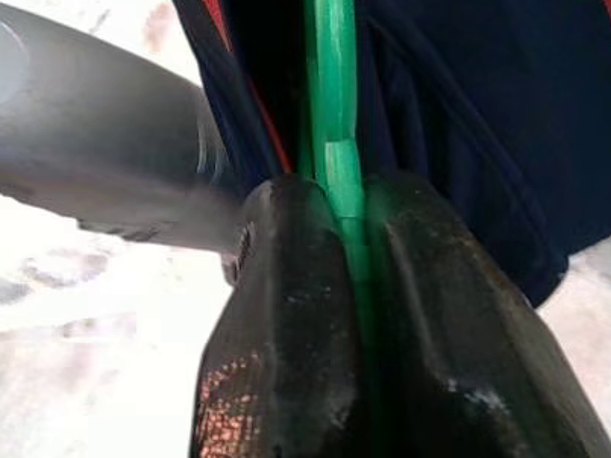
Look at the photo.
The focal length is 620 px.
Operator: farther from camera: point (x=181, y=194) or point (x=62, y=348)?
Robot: Point (x=62, y=348).
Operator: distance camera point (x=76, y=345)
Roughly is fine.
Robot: About 0.91 m.
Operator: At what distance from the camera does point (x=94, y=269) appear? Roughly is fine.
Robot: About 0.96 m.
